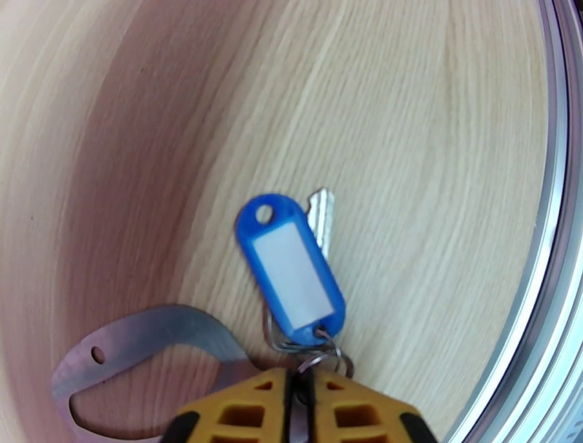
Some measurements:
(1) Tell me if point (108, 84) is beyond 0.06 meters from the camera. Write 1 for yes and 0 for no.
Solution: 1
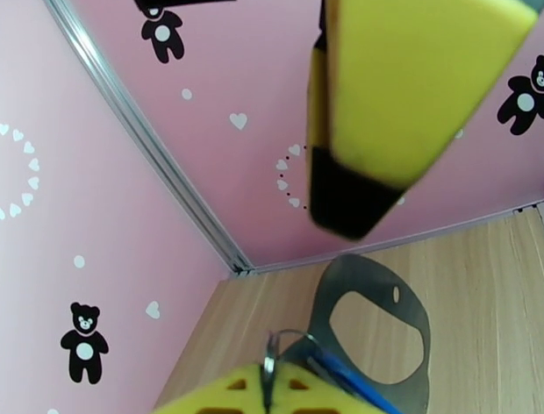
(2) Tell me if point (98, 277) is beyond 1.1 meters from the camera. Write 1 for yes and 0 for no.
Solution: 0
